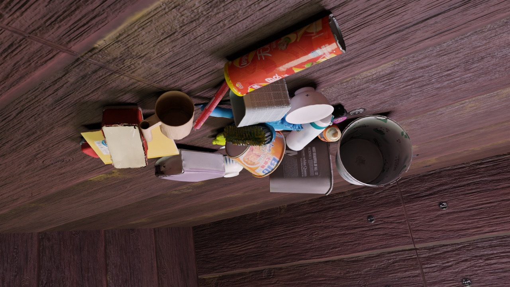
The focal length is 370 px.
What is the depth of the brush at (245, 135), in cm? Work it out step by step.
Edge pixels: (224, 136), (275, 133)
Physical size parallel to the image plane ≈ 12.6 cm
Size in the image = √((275 − 224)² + (136 − 133)²) = 51 px
Distance = focal length × physical size / size in the image = 370 × 12.6 / 51 = 91.4 cm
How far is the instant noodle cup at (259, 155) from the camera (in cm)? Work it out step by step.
Edge pixels: (226, 155), (285, 142)
Physical size parallel to the image plane ≈ 16.9 cm
Size in the image = √((285 − 226)² + (155 − 142)²) = 60 px
Distance = focal length × physical size / size in the image = 370 × 16.9 / 60 = 104.2 cm
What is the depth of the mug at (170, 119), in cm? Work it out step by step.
Edge pixels: (139, 124), (193, 124)
Physical size parallel to the image plane ≈ 12.0 cm
Size in the image = 193 − 139 = 54 px
Distance = focal length × physical size / size in the image = 370 × 12.0 / 54 = 82.2 cm
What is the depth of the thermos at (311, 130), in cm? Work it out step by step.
Edge pixels: (291, 149), (331, 114)
Physical size parallel to the image plane ≈ 16.1 cm
Size in the image = √((331 − 291)² + (149 − 114)²) = 53 px
Distance = focal length × physical size / size in the image = 370 × 16.1 / 53 = 112.4 cm
